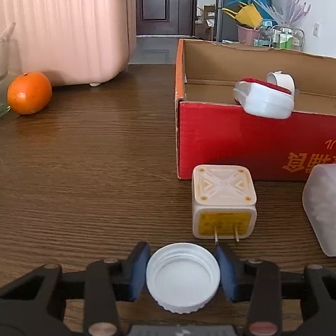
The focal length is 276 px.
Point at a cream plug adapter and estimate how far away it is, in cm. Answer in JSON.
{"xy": [224, 205], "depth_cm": 16.5}
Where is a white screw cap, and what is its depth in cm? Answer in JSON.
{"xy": [183, 277], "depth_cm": 13.7}
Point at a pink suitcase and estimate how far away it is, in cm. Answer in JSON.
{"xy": [46, 18], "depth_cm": 29.8}
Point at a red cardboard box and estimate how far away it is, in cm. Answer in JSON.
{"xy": [297, 146], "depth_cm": 20.2}
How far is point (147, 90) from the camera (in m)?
0.374
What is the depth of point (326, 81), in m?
0.383
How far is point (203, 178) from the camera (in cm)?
18.1
